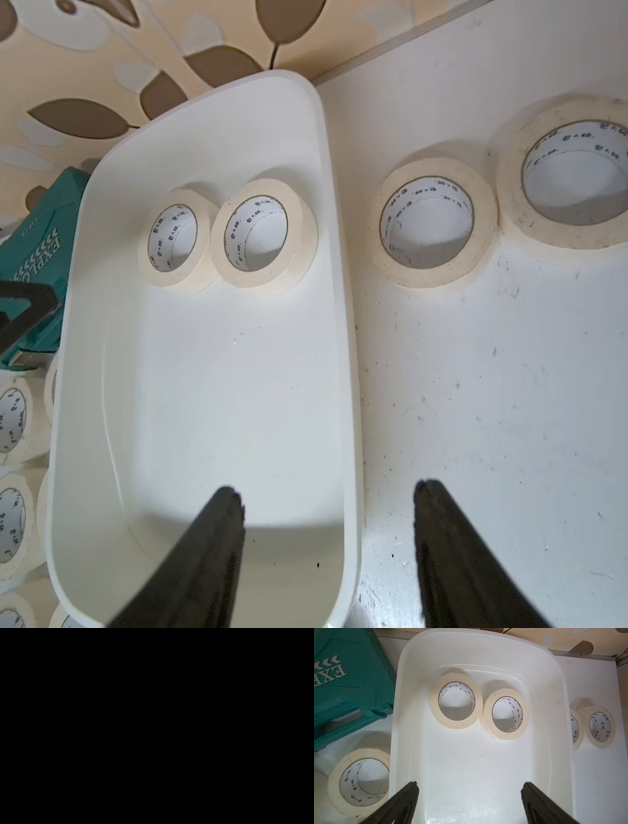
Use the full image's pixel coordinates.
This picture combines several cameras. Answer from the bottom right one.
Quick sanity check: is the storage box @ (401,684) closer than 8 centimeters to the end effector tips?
No

